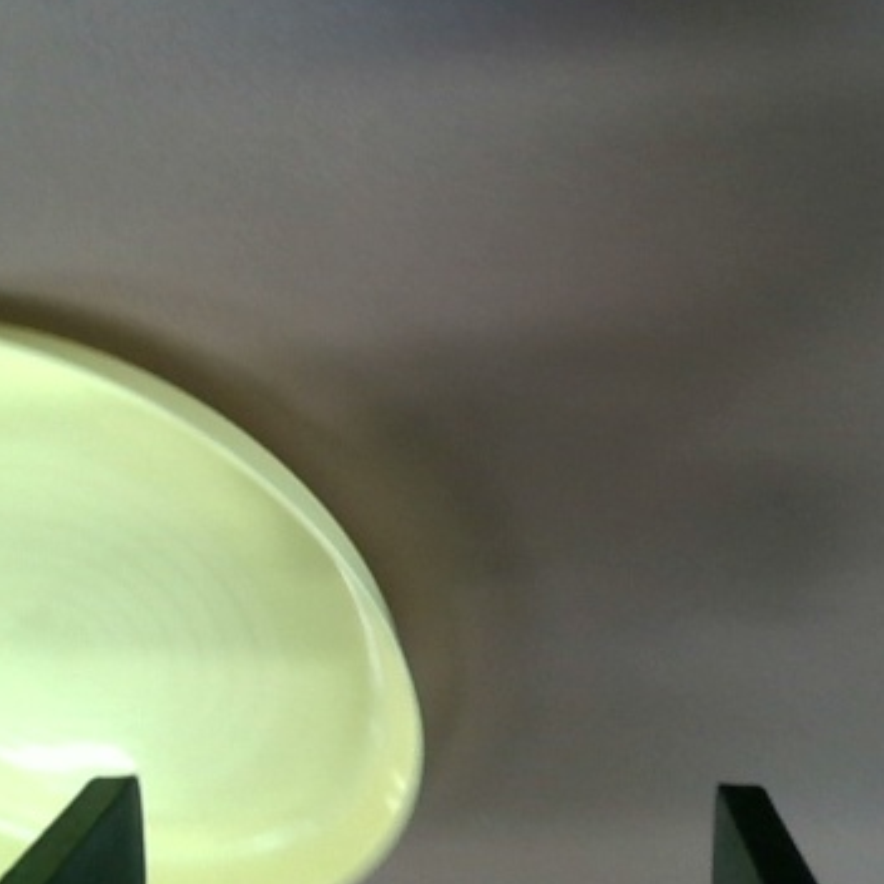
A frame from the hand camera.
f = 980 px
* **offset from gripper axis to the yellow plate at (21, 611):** 101 mm to the left, 15 mm up
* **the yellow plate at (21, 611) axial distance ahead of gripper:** 66 mm
